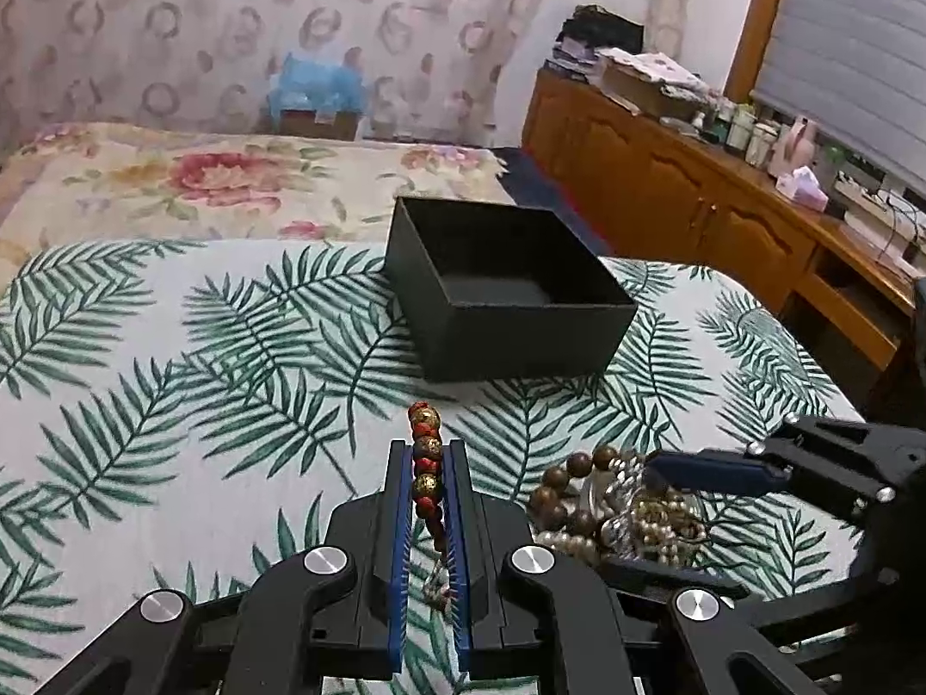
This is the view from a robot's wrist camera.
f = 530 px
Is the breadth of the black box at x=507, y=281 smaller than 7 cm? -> No.
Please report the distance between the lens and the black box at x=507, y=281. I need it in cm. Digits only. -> 40.8
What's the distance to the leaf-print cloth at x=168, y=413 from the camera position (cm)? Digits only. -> 24.3
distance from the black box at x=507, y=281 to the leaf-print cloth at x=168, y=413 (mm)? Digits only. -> 266
